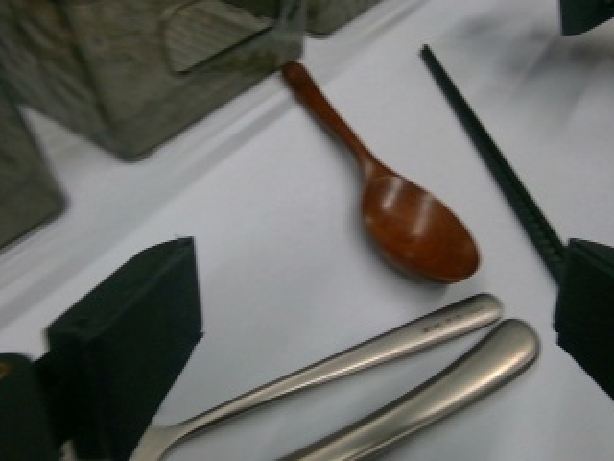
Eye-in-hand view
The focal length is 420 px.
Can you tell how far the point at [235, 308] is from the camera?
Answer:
Depth: 16.4 centimetres.
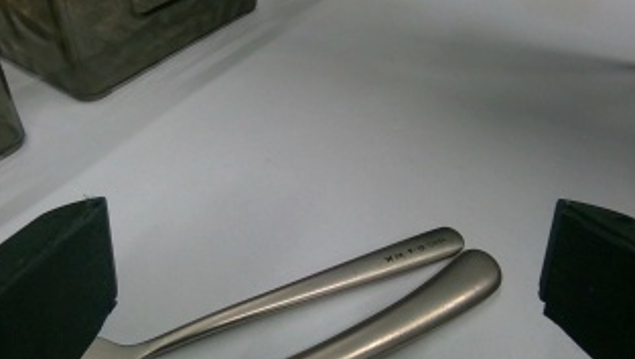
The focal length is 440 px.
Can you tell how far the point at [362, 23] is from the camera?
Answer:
Depth: 31.7 centimetres.
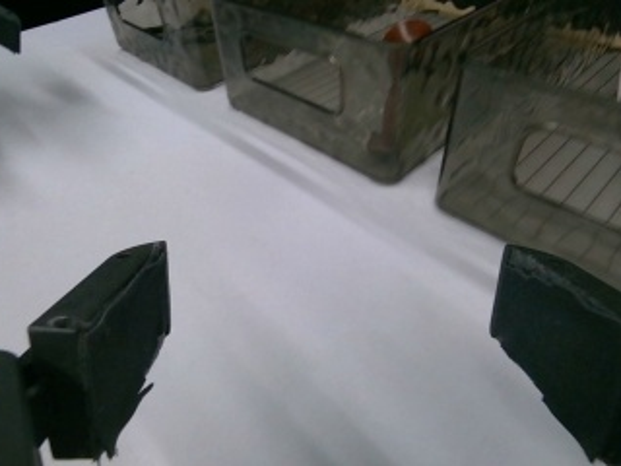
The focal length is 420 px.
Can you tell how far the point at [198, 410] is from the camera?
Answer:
Depth: 15.0 centimetres.
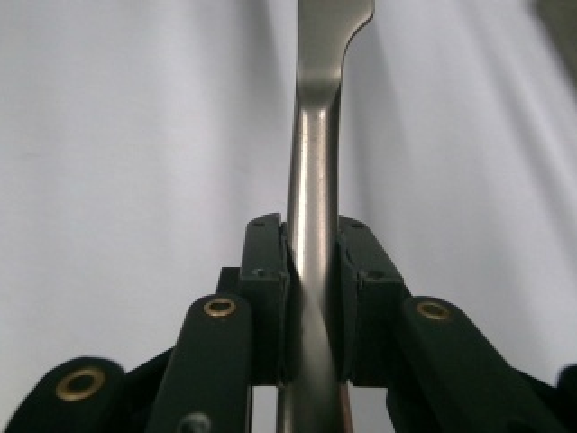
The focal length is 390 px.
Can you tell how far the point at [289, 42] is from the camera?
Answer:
Depth: 17.7 centimetres.
